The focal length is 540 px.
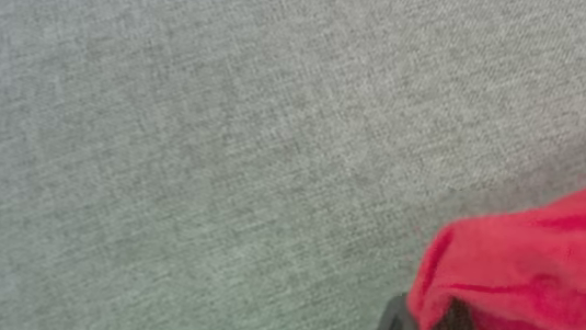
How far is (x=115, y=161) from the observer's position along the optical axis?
155mm

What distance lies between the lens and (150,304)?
138 mm

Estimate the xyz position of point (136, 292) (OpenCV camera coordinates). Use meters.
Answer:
(-0.037, 0.031, 0.140)

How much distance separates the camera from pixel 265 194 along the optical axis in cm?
14.1

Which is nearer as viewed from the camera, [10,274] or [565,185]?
[565,185]

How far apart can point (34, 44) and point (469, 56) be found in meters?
0.12

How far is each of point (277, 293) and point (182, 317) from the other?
0.02m

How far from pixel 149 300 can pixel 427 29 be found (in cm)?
10.0

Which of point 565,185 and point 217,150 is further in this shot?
point 217,150

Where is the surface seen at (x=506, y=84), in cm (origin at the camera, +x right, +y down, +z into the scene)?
(5.5, -2.2, 13.6)

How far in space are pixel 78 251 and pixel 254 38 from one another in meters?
0.07

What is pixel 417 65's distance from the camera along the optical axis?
14.5cm

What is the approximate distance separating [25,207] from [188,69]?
0.05m

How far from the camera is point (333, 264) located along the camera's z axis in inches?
5.11

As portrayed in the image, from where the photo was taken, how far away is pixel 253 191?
0.466 ft

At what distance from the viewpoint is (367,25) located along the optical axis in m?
0.15

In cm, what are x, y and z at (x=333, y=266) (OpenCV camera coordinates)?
(0.9, 2.5, 13.0)

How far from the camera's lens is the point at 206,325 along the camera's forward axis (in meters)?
0.13

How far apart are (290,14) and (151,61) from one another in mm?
40

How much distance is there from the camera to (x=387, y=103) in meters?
0.14
